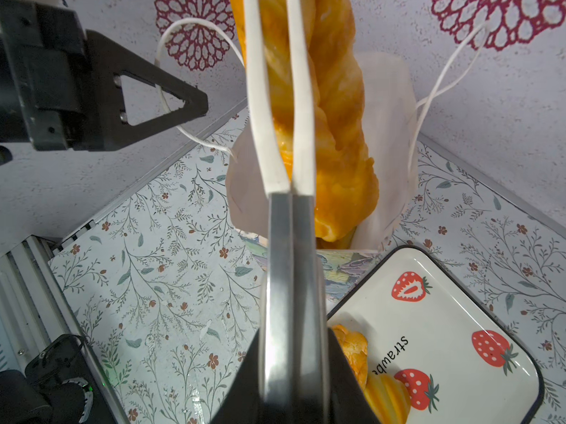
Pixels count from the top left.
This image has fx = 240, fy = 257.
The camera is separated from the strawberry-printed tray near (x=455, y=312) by 376 mm.
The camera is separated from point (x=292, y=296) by 63 mm.
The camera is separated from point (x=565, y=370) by 338 mm.
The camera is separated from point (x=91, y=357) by 406 mm.
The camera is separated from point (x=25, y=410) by 277 mm.
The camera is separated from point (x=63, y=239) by 553 mm.
